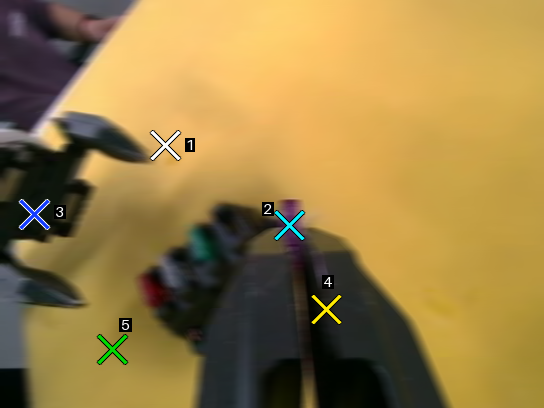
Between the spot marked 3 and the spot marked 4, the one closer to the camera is the spot marked 4.
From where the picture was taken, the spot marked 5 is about 23.6 centimetres away.
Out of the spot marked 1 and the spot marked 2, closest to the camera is the spot marked 2.
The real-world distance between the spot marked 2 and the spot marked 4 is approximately 2.9 centimetres.
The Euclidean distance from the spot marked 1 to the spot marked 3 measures 10.9 centimetres.
